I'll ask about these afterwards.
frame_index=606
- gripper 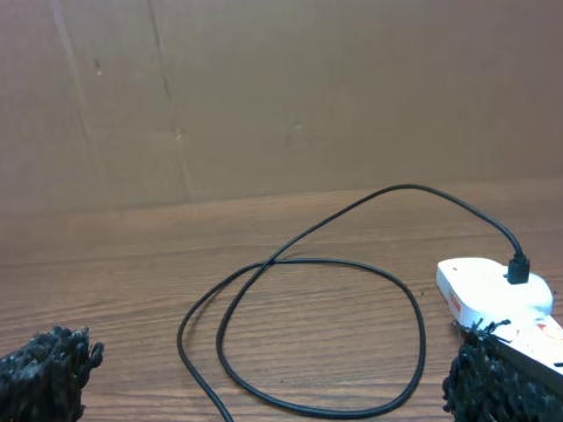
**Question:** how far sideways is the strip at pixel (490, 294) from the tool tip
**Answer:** Right: 6.5 in.

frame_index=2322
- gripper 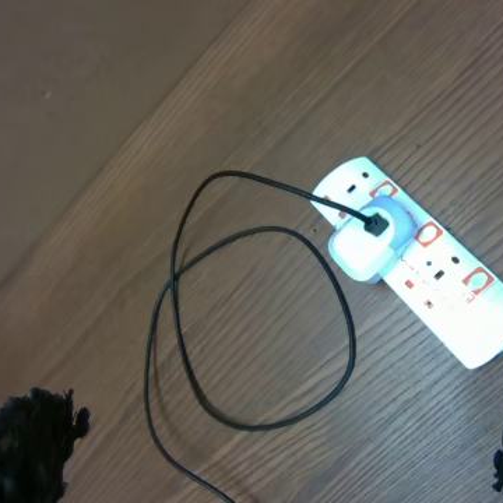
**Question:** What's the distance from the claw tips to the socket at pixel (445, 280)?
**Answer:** Around 11.4 in.

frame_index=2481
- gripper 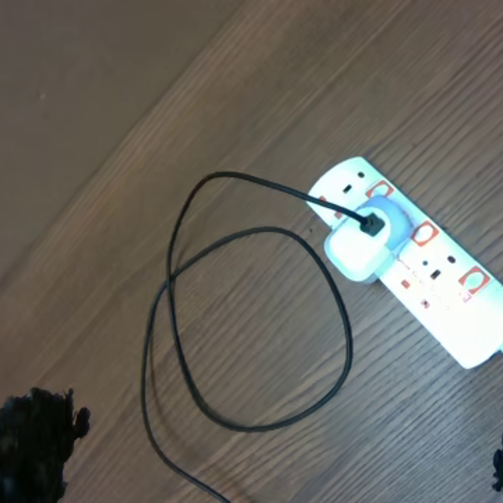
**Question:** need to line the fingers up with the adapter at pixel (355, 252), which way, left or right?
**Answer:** Right.

